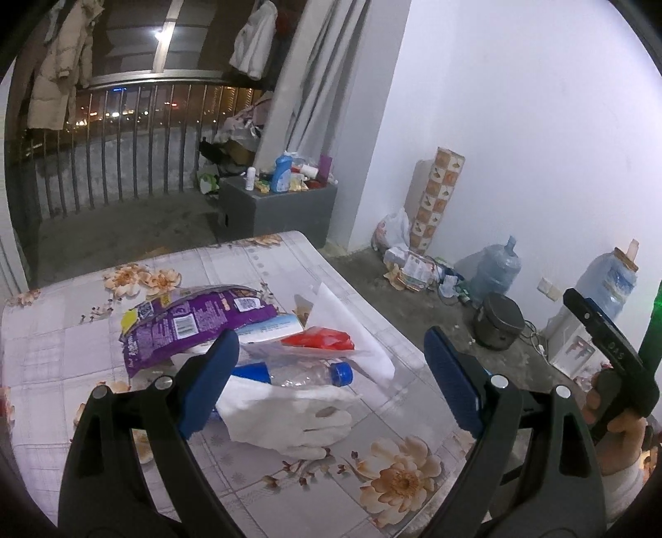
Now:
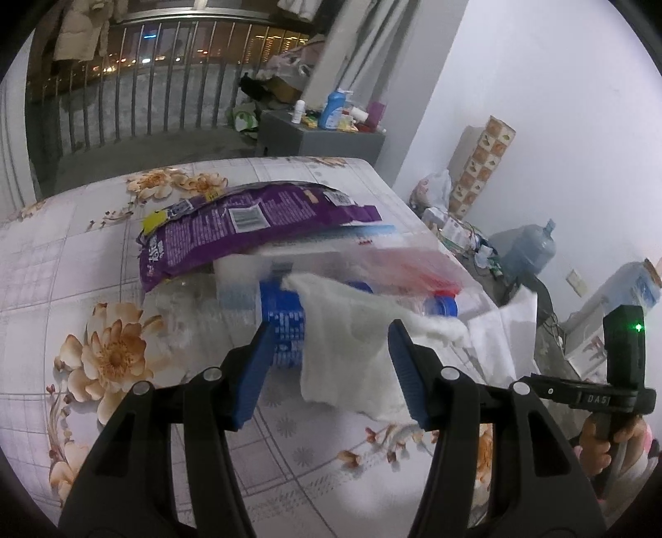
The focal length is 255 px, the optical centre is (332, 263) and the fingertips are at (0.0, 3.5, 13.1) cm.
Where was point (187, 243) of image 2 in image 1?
[150, 345]
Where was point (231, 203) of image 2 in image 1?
[176, 313]
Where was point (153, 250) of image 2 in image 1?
[131, 347]
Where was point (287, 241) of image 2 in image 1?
[210, 341]
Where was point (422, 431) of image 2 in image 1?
[328, 464]
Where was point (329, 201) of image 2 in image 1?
[237, 308]
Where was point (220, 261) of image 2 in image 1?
[172, 358]
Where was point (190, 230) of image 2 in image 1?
[151, 335]
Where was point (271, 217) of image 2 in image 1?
[199, 324]
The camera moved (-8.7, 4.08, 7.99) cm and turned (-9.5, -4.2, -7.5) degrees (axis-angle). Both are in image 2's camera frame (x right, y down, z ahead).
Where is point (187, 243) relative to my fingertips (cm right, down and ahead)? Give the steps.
In image 1: (150, 345)
Lens distortion: too large to triangulate
Depth ≈ 15.9 cm
Right of the camera ≈ -10.3 cm
Down from the camera ≈ -1.4 cm
Offset = (right, down, depth) - fingertips = (-10.3, -1.4, 15.9) - (0.0, 3.5, 13.1) = (-10.3, -4.9, 2.8) cm
Is that point where the fingertips would close? no
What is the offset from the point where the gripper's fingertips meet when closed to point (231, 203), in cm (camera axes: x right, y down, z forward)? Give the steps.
In image 1: (176, 313)
Lens distortion: too large to triangulate
Depth ≈ 19.2 cm
Right of the camera ≈ -8.2 cm
Down from the camera ≈ -4.9 cm
Offset = (right, down, depth) - fingertips = (-8.2, -4.9, 19.2) - (0.0, 3.5, 13.1) = (-8.2, -8.4, 6.1) cm
Is that point where the fingertips would close? no
